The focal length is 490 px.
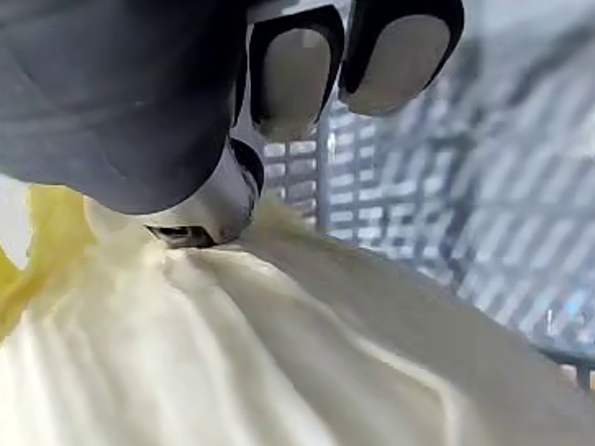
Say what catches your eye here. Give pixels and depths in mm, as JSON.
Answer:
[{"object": "cabbage", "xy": [266, 415], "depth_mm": 74}]

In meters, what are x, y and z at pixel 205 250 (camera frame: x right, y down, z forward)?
(-0.020, 0.006, 0.108)

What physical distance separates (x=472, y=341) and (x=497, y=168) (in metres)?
0.261

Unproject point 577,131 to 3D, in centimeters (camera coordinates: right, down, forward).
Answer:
(15.1, -5.1, 30.5)

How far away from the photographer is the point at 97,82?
2.32 inches

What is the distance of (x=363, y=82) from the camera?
9.8cm

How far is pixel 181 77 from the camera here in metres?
0.065

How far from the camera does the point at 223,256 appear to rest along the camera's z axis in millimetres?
104

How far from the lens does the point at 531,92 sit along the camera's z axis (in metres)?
0.302

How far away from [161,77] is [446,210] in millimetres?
311

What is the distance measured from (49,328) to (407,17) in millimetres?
92

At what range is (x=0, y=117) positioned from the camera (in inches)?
2.51

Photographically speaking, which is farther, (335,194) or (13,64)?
(335,194)

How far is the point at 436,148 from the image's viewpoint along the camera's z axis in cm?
33.8

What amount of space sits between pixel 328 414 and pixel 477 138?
0.928 ft

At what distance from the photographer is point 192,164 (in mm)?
82

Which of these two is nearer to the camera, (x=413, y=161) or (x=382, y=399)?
(x=382, y=399)

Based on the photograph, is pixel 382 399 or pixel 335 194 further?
pixel 335 194
